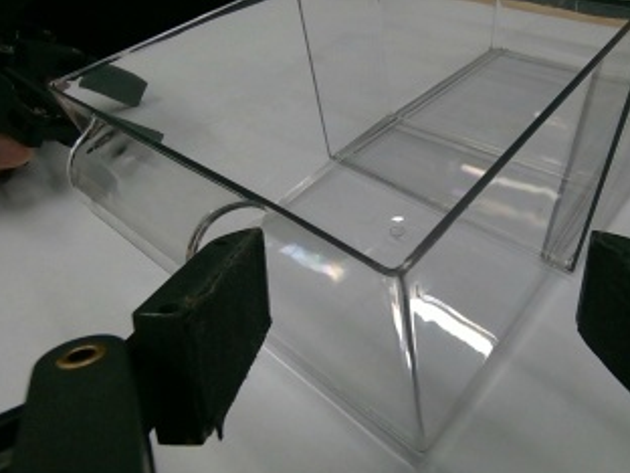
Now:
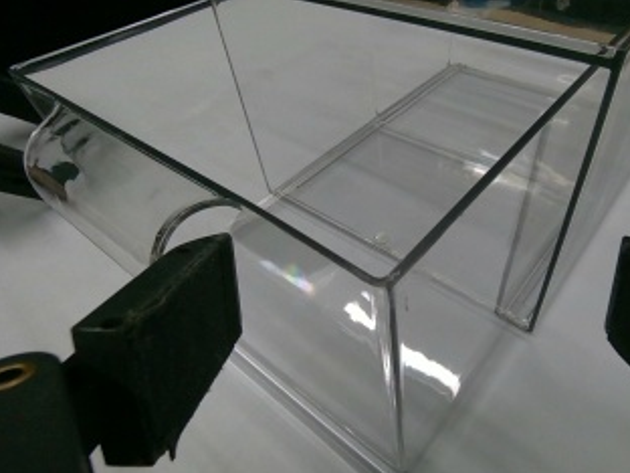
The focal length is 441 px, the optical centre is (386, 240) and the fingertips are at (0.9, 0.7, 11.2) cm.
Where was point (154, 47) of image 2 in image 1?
[225, 30]
